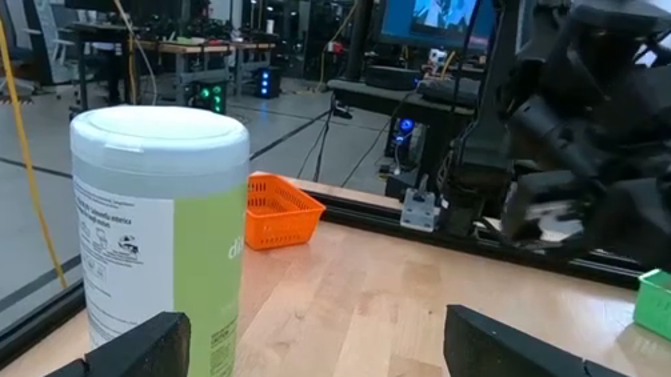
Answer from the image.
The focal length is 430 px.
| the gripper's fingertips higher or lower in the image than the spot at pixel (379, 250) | lower |
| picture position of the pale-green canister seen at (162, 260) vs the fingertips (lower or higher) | higher |
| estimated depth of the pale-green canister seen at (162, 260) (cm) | 24.9 |
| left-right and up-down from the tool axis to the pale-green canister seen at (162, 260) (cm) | left: 7.6 / down: 3.8 |
